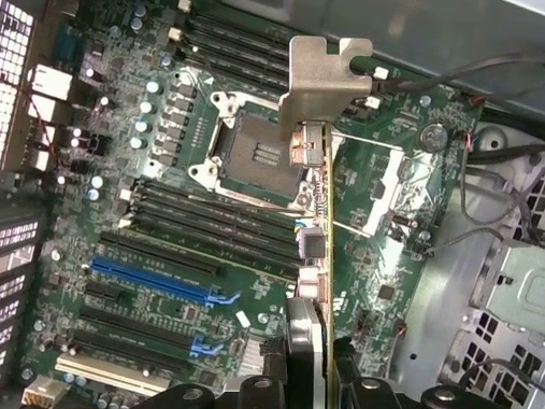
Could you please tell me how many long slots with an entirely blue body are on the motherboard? Just one
Let me check the distance from the square metal processor socket at (257, 150) to the surface at (385, 13). Report lengths in cm. Approx. 12.5 cm
How far does the camera sit from the square metal processor socket at (257, 150) (cm)? Approx. 31.5 cm
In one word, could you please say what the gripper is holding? Card
The green motherboard at (155, 175) to the surface at (92, 361), how far (cm)? Approx. 15.3 cm
Tell me the distance from the viewpoint to the green motherboard at (155, 175). Report lengths in cm. Approx. 31.8 cm
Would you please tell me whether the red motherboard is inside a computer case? The motherboard is inside a computer case, but it is green rather than red.
